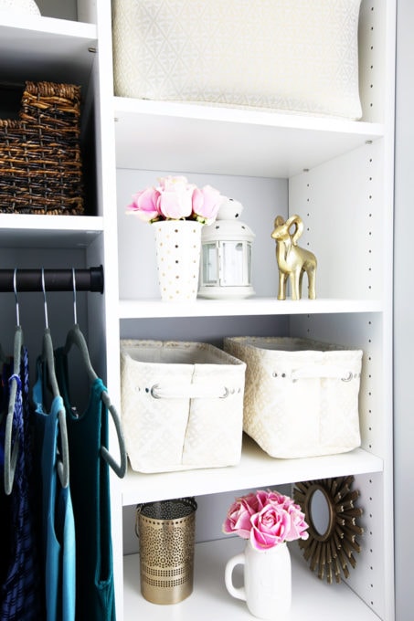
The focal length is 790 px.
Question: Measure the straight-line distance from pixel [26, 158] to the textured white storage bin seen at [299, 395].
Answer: 2.2 feet

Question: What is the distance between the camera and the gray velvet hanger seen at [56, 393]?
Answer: 4.0 feet

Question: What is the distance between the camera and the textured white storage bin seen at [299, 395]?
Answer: 5.1 feet

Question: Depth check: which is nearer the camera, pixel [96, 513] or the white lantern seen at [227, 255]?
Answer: Pixel [96, 513]

